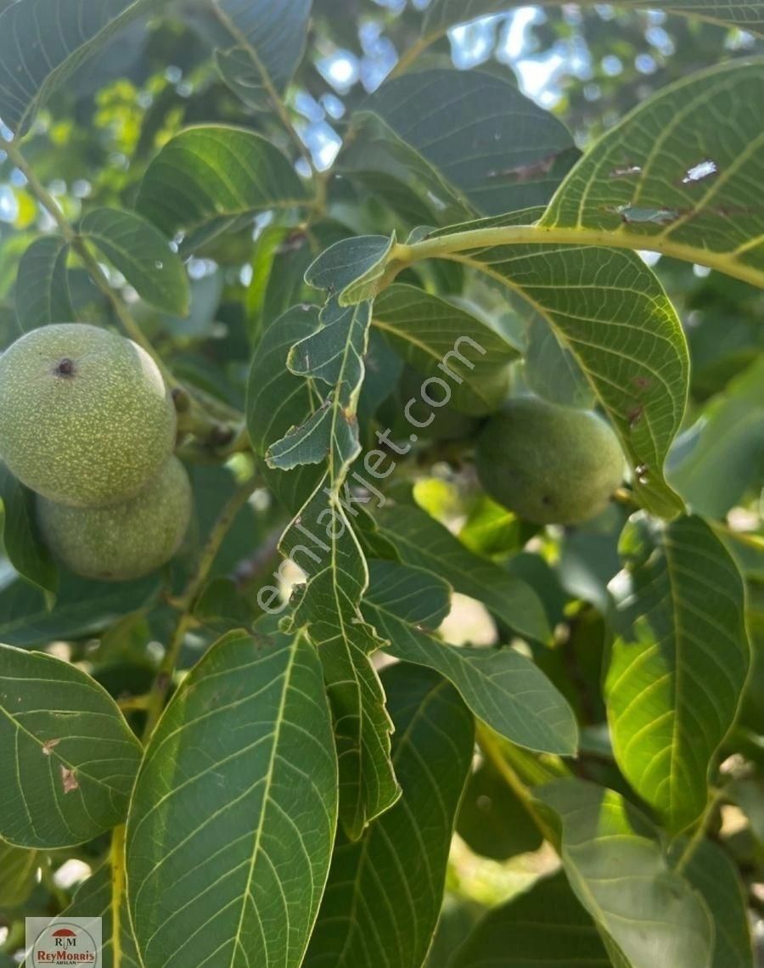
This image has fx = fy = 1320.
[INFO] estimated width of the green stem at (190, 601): 0.004 meters
